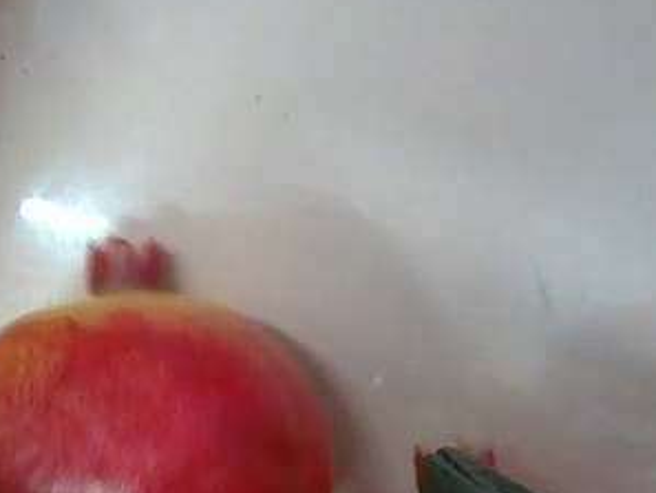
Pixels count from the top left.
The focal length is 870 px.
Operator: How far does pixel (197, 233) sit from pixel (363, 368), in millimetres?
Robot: 46 millimetres.
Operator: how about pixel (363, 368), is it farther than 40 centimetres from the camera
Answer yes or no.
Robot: No.
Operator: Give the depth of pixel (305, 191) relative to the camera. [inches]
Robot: 7.1 inches.
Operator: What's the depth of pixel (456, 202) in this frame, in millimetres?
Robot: 178 millimetres.
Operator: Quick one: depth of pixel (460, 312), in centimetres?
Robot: 18.6 centimetres.
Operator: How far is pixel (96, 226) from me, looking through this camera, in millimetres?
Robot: 184 millimetres.
